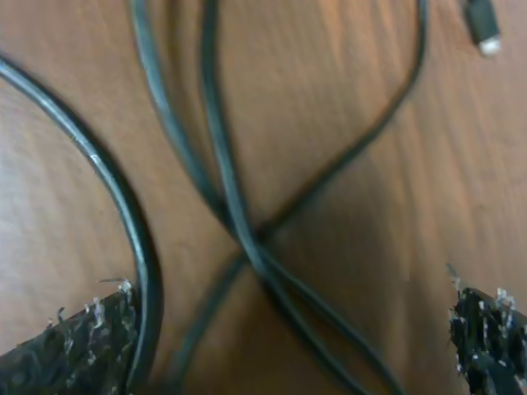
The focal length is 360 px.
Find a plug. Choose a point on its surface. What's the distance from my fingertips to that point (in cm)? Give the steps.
Where the fingertips would meet: at (282, 326), depth ≈ 9.5 cm
Plug: at (481, 31), depth ≈ 18.1 cm
Forward = object depth - fingertip depth = 18.1 - 9.5 = 8.6 cm
Right of the fingertips ≈ 10.2 cm
Down from the fingertips ≈ -11.9 cm
Distance = sqrt(forward^2 + right^2 + down^2) = sqrt(8.6^2 + 10.2^2 + (-11.9)^2) = 17.9 cm
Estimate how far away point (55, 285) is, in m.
0.092
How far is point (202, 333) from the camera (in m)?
0.108
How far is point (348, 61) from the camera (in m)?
0.141
